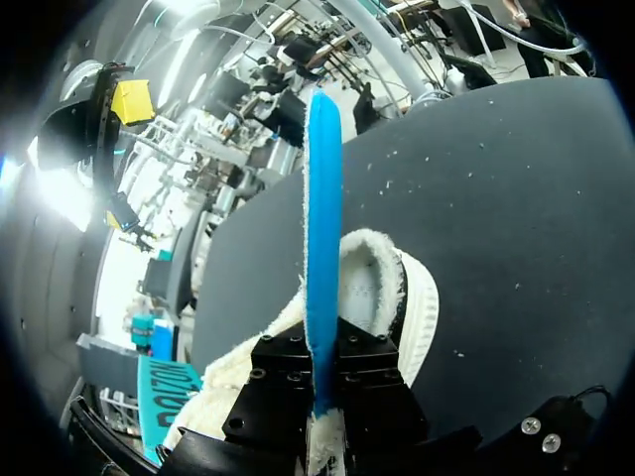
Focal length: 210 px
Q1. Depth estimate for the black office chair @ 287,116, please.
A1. 178.8cm

